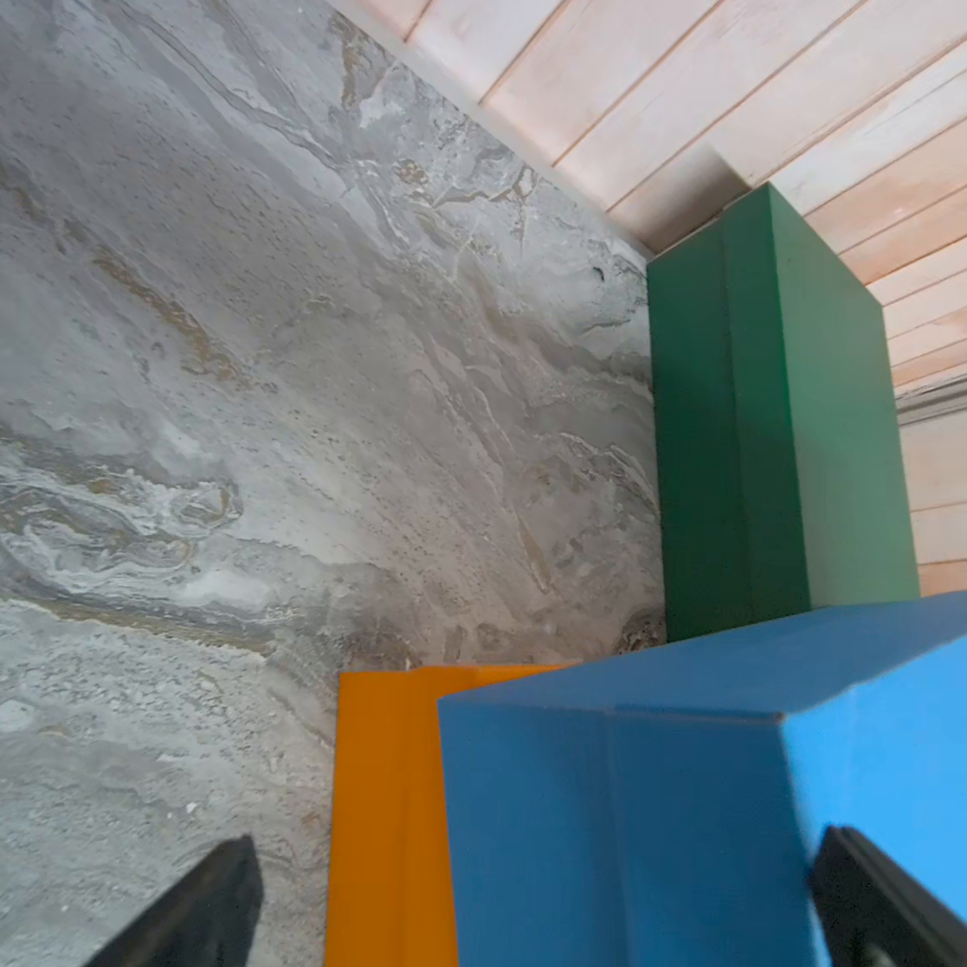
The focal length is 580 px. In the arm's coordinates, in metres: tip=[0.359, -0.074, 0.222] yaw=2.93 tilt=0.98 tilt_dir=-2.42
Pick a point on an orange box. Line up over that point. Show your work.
Orange box: pixel (389, 954)
Spot straight below the gripper: (214, 759)
Error right in the picture ≈ 0.055 m
Error up in the picture ≈ -0.064 m
Picture right, in the arm's axes = (cos(yaw), sin(yaw)) = (cos(2.93), sin(2.93)) = (-0.978, 0.210)
Picture up, in the arm's axes = (-sin(yaw), cos(yaw)) = (-0.210, -0.978)
Move = error right × picture right + error up × picture up = 0.055 × (-0.978, 0.210) + (-0.064) × (-0.210, -0.978) = (-0.040, 0.074) m
Target = tip + move = (0.359, -0.074) + (-0.040, 0.074) = (0.319, 0.000) m
Length of the move = √((-0.040)² + 0.074²) = 0.084 m
Lined up before the move (within 0.02 m)? 0.084 ≥ 0.02, so no
